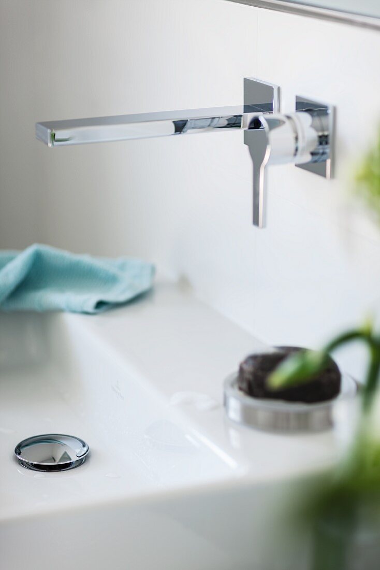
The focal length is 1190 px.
Question: Estimate the physical length of the dark soap bar located at <293, 393> from the picture.
Answer: 79 mm

Question: depth of the dark soap bar located at <293, 393>
Answer: 924 mm

Question: Give me a length estimate for the faucet lever handle located at <259, 165>.
Answer: 90 mm

Question: What is the distance between the camera and the chrome drain stopper located at <51, 452>?
Answer: 1114 mm

Question: What's the overall length of the chrome drain stopper located at <51, 452>?
Answer: 69 mm

Question: Work out how far the faucet lever handle located at <259, 165> is from the camera's viewpoint.
Answer: 986 mm

